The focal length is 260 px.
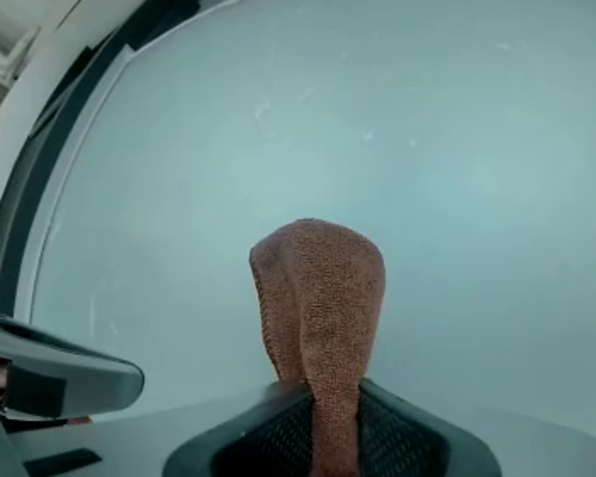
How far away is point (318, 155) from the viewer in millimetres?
294

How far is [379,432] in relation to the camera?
0.072m

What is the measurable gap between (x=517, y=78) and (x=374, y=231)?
0.893ft

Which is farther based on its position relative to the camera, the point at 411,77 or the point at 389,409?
the point at 411,77

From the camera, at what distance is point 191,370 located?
27.8 cm

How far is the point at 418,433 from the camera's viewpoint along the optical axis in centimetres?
5.6

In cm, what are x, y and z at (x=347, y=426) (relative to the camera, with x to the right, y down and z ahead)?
(1.7, 7.3, 8.3)

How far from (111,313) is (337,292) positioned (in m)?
0.442

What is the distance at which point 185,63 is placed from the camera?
1.824 ft

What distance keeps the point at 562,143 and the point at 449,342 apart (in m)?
0.246

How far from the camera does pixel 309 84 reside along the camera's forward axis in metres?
0.344

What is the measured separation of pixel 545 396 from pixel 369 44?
1.572 feet

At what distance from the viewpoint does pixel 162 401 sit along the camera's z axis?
284 millimetres

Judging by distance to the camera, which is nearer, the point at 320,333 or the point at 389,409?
the point at 389,409

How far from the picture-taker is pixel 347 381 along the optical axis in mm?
86

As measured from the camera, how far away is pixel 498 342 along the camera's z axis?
6.36 inches

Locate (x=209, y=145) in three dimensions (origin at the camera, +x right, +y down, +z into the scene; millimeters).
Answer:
(-138, -144, 388)

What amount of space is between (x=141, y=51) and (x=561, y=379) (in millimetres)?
1345

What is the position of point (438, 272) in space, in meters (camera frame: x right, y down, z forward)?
(0.123, 0.029, 0.201)

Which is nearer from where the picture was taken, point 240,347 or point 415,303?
point 415,303

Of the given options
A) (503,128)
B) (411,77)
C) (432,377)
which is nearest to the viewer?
(432,377)

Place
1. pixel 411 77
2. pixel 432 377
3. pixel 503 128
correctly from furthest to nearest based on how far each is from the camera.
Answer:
pixel 411 77
pixel 503 128
pixel 432 377

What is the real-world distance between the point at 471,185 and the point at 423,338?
0.501ft
